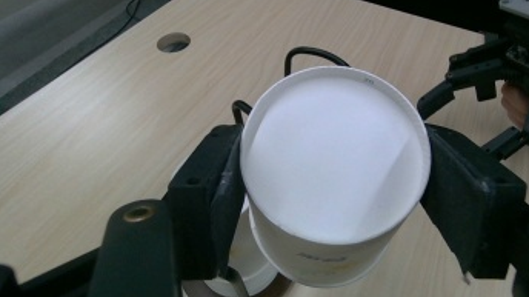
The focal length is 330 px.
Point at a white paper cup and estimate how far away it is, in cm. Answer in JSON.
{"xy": [337, 154], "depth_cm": 9.0}
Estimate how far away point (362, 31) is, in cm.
52.2
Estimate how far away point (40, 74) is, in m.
1.47
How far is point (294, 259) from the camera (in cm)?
9.6
